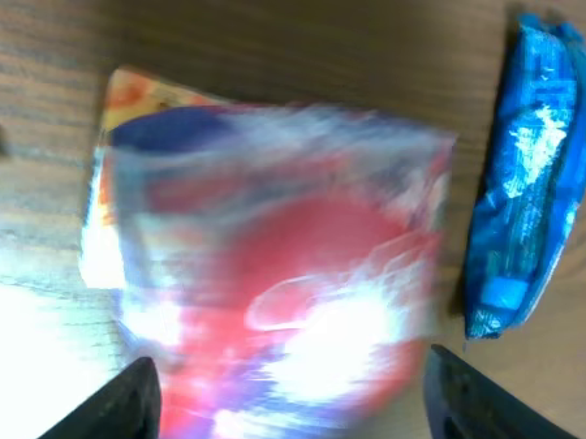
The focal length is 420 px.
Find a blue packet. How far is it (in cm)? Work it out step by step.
Position in the image: (541, 142)
Opposite edges: (499, 335), (569, 25)
Apparent span = sqrt((569 - 499)**2 + (335 - 25)**2) = 318 px
Physical span ~ 18.3 cm
Distance = focal length * physical span / apparent span = 420 * 18.3 / 318 = 24.2 cm
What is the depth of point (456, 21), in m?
0.218
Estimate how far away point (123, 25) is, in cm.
15.1
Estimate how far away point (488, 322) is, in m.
0.254
